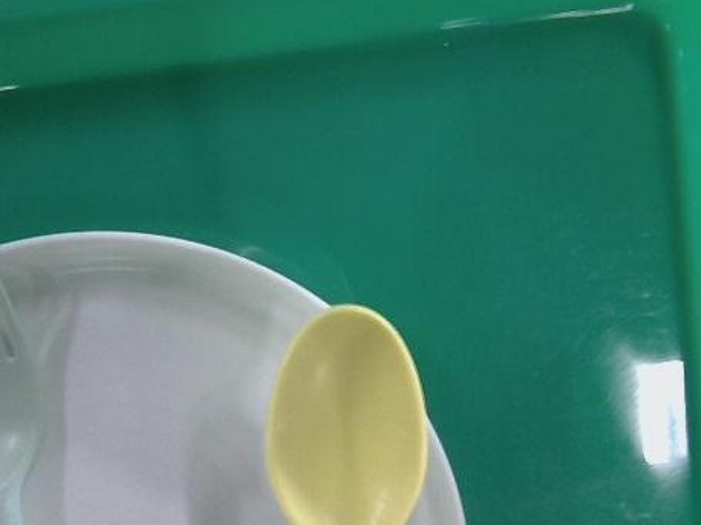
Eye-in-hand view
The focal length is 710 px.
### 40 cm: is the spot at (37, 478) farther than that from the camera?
no

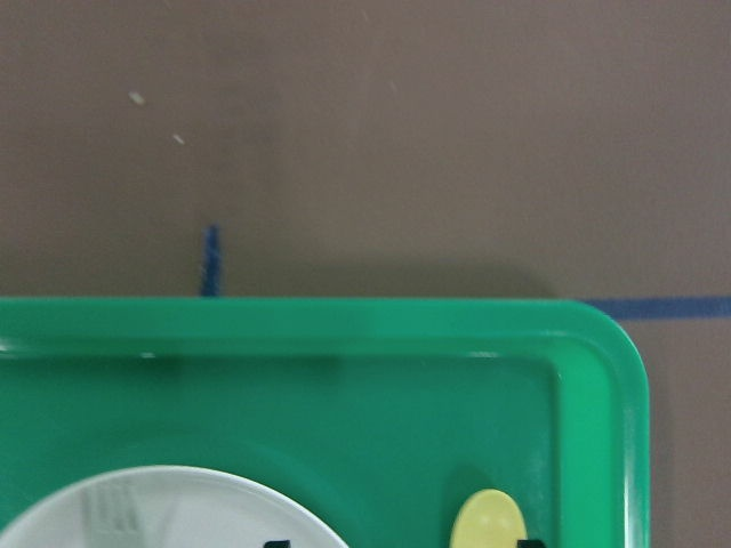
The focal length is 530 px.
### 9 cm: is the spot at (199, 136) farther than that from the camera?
yes

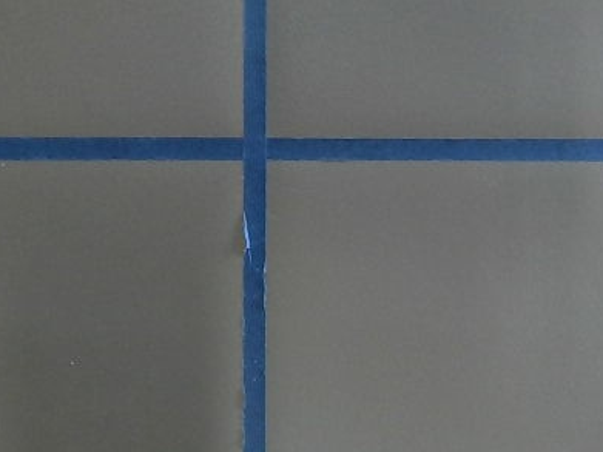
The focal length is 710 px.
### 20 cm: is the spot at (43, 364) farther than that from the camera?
yes

